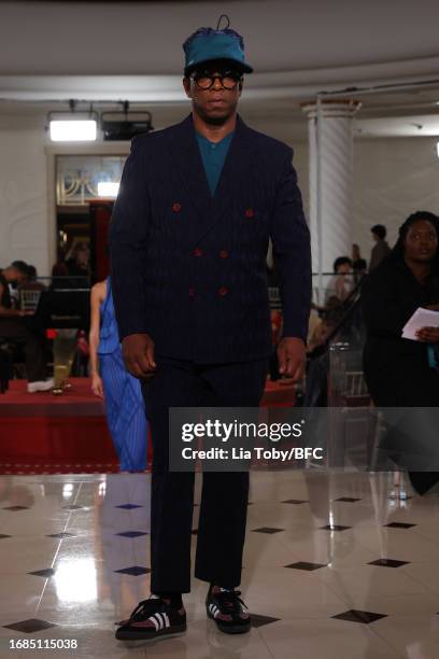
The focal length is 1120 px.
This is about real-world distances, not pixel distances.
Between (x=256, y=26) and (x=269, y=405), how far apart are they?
554 cm

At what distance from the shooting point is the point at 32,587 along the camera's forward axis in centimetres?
402

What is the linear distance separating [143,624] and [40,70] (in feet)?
36.5

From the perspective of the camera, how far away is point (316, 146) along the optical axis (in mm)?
15312

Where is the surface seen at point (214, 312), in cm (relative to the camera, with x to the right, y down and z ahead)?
(-1, -5, 321)

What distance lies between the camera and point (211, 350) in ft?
10.4

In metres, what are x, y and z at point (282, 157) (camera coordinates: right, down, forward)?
(0.19, -0.51, 3.32)

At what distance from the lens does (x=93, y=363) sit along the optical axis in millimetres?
6734

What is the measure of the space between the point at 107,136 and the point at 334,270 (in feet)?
11.8

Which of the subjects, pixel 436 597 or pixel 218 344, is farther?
pixel 436 597

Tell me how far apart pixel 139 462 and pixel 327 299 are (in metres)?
7.32

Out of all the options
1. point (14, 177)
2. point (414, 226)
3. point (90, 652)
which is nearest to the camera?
point (90, 652)

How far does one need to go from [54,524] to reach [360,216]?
1772cm

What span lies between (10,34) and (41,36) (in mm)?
368

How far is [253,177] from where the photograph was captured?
3240mm

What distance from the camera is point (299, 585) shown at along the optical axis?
4.05 m

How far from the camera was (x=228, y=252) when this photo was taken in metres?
3.20

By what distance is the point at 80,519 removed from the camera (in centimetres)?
549

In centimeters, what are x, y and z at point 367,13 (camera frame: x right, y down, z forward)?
(172, -368, 1304)

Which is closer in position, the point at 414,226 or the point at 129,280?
the point at 129,280

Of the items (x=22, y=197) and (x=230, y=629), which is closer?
(x=230, y=629)

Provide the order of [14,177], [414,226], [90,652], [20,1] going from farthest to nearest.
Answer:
[14,177]
[20,1]
[414,226]
[90,652]

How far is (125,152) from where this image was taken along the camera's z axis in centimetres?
2145
